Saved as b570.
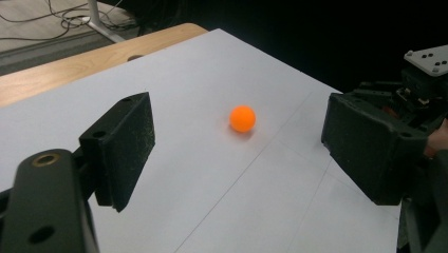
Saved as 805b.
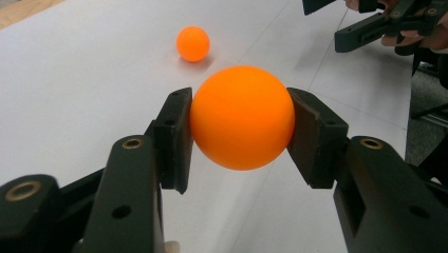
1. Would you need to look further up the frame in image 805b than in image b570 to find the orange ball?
yes
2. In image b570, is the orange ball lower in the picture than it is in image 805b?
yes
